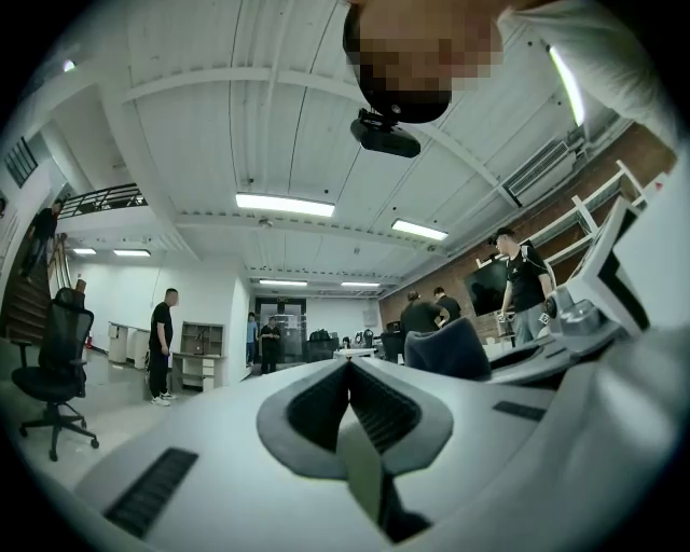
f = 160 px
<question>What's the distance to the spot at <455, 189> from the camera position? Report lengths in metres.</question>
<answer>2.028 metres.</answer>
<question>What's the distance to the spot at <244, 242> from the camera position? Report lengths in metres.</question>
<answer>2.830 metres.</answer>
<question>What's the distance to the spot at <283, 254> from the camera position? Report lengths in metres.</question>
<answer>3.446 metres.</answer>
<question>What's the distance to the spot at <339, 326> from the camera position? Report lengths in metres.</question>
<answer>4.860 metres.</answer>
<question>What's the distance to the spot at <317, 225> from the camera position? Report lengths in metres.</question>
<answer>2.636 metres.</answer>
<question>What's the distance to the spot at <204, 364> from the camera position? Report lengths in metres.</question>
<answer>1.917 metres.</answer>
